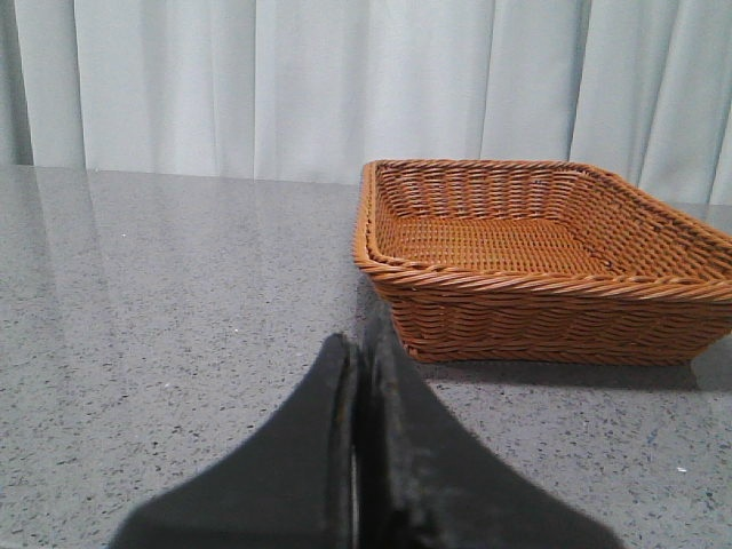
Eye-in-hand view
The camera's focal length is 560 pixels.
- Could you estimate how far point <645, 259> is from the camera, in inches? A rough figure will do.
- 17 in
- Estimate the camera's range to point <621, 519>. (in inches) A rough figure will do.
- 9 in
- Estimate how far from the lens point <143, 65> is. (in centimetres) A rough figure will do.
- 76 cm
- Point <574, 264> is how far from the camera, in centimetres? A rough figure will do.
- 47 cm
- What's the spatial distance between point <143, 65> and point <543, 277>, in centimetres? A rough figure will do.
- 67 cm
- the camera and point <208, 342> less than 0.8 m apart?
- yes
